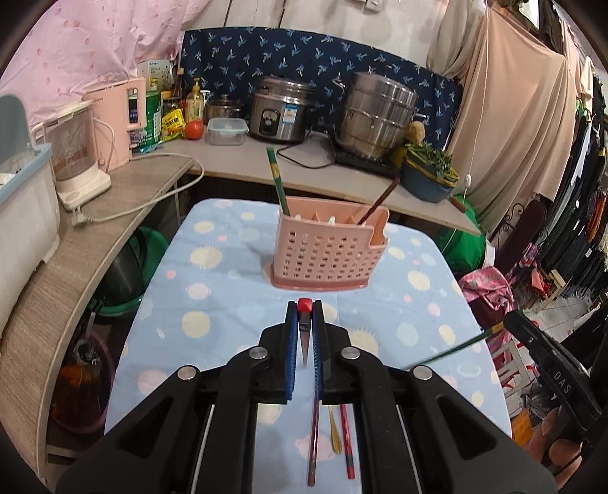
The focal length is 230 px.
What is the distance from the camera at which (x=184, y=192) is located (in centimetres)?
71.2

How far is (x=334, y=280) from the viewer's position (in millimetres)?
407

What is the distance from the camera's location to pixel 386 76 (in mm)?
861

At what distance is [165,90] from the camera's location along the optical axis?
76.9 centimetres

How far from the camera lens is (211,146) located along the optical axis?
724 millimetres

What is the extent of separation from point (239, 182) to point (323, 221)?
423mm

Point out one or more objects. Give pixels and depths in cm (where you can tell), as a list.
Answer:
- pink utensil basket [329, 253]: 36.0 cm
- green chopstick [277, 181]: 27.3 cm
- gold spoon [334, 433]: 23.1 cm
- dark brown chopstick [378, 203]
- blue spotted tablecloth [213, 300]: 35.2 cm
- dark red chopstick [314, 433]: 22.9 cm

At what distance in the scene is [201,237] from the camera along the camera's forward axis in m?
0.454

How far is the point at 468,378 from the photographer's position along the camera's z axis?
12.06 inches

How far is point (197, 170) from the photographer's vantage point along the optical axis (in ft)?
1.924

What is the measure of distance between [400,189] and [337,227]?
1.966 ft

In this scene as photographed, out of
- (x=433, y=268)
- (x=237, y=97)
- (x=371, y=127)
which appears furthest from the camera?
(x=237, y=97)

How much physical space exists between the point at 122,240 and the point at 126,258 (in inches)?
8.97

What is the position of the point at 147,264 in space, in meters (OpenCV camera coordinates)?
(-0.485, 0.055, 0.603)

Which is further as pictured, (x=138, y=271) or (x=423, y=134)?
(x=423, y=134)

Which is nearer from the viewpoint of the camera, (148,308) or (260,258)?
(148,308)

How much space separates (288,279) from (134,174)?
1.564 feet

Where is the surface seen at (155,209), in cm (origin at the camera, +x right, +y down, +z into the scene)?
(-47.9, -12.0, 63.4)
